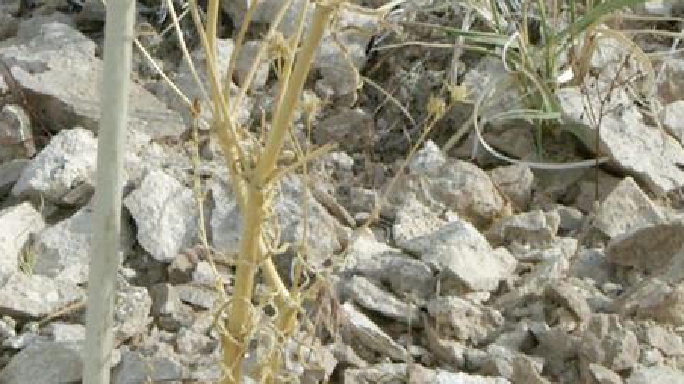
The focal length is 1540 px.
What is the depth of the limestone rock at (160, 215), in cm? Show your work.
Opposite edges: (160, 168), (160, 262)
Real span ≈ 15.6 cm
Apparent span = 262 − 168 = 94 px
Distance from the camera = focal length × real span / apparent span = 1540 × 15.6 / 94 = 255.6 cm
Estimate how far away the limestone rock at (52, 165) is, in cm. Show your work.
Opposite edges: (13, 187), (94, 187)
Real span ≈ 14.1 cm
Apparent span = 94 − 13 = 81 px
Distance from the camera = focal length × real span / apparent span = 1540 × 14.1 / 81 = 268.1 cm
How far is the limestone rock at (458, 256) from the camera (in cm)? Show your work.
Opposite edges: (420, 235), (497, 290)
Real span ≈ 15.1 cm
Apparent span = √((497 − 420)² + (290 − 235)²) = 95 px
Distance from the camera = focal length × real span / apparent span = 1540 × 15.1 / 95 = 244.8 cm
